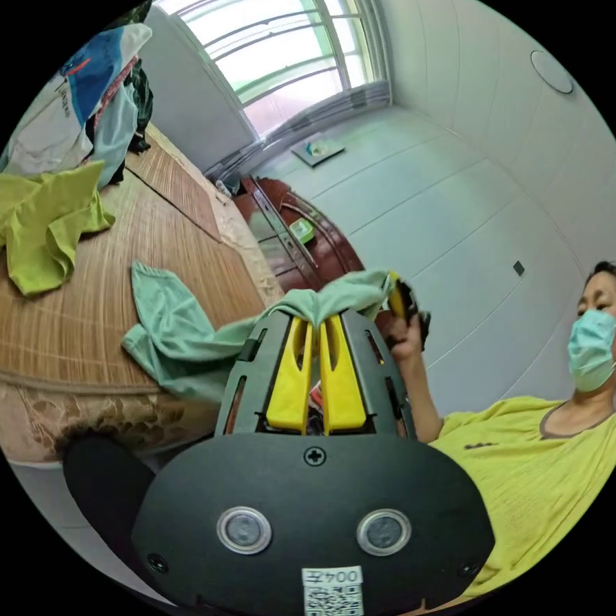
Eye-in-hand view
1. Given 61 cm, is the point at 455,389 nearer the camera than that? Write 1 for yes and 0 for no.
0
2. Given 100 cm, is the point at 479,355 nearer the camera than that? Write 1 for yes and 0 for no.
0
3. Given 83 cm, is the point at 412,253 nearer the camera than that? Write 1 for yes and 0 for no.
0
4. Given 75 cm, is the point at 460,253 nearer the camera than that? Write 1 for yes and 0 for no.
0
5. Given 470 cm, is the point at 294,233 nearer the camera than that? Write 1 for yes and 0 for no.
1
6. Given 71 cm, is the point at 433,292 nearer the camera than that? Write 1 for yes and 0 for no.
0
